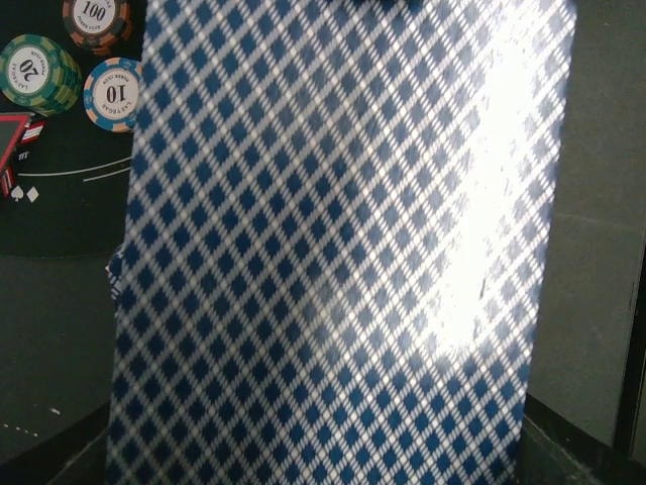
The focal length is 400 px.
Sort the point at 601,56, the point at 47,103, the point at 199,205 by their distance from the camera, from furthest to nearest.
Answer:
the point at 47,103
the point at 601,56
the point at 199,205

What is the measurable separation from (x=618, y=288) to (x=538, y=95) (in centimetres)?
18.2

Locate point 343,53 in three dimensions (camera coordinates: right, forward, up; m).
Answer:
(0.003, 0.060, 0.029)

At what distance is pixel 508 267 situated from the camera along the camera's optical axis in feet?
0.207

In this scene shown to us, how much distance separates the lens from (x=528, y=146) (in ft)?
0.204

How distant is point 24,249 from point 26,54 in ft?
0.370

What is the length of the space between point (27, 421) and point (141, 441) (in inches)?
9.82

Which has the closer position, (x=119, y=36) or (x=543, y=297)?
(x=543, y=297)

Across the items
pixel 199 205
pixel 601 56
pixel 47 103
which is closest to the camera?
pixel 199 205

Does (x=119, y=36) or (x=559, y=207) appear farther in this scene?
(x=119, y=36)

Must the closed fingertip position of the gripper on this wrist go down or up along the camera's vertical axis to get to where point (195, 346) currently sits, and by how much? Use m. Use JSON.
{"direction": "up", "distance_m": 0.017}

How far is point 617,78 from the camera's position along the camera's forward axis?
0.642 ft

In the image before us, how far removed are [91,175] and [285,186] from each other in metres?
0.219

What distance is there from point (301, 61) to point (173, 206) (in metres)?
0.030

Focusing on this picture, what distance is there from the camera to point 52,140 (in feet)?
0.777

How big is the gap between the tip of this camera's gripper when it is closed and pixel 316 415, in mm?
33

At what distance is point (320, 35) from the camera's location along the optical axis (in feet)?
0.197

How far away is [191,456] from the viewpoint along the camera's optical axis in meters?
0.064

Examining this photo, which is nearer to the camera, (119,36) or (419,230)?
(419,230)

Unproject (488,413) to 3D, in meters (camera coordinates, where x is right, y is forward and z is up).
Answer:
(0.027, 0.065, -0.028)

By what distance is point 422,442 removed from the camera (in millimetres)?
64

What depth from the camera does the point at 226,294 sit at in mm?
62

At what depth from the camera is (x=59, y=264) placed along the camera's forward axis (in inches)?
9.42

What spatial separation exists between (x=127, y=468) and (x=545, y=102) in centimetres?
8.9

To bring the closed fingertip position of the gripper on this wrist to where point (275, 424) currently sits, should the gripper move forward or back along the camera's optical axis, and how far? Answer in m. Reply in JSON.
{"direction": "back", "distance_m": 0.034}

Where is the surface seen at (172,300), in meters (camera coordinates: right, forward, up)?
(-0.024, 0.062, -0.009)

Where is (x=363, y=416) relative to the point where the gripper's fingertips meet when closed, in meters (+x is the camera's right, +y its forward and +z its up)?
(0.006, -0.033, 0.006)
